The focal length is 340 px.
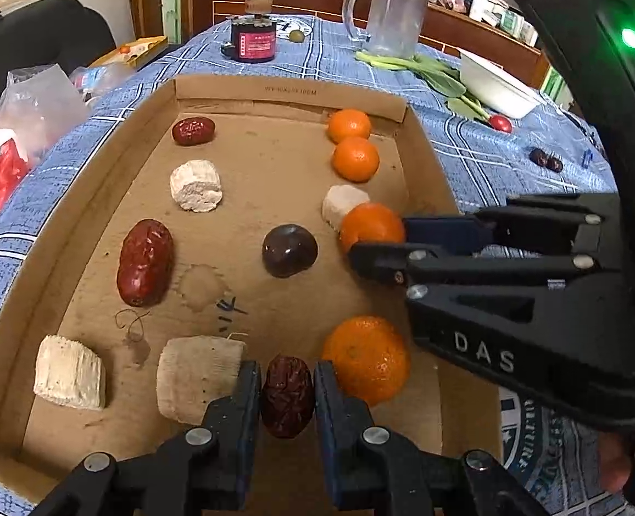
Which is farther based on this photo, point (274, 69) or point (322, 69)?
point (322, 69)

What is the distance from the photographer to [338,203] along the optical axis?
0.615 ft

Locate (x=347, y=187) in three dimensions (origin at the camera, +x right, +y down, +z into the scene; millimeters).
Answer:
(18, -42, 196)

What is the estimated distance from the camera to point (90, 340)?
131 millimetres

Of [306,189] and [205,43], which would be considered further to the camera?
[205,43]

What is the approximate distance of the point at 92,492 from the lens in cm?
4.7

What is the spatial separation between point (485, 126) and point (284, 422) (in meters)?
0.366

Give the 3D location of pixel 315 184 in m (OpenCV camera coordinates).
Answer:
(-0.001, -0.049, 0.223)

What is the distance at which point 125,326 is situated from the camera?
0.139 metres

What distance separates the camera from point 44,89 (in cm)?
44.4

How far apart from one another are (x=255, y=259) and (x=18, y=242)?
6.03 inches

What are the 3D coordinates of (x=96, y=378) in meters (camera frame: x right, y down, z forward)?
(-0.087, 0.047, 0.106)

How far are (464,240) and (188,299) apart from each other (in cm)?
13.6

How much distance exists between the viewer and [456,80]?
0.422m

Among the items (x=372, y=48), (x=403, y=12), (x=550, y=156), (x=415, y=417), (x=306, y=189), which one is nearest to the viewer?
(x=415, y=417)

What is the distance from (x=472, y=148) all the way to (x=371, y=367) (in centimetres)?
28.3

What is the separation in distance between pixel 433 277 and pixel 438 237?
0.058m

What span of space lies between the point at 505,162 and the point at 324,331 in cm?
28.0

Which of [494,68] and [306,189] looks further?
[494,68]

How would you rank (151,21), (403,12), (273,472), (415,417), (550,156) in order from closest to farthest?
(273,472) < (415,417) < (550,156) < (403,12) < (151,21)

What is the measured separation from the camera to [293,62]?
1.263 ft

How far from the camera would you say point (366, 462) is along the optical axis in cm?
7.2

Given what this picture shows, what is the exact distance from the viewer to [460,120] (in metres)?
0.318
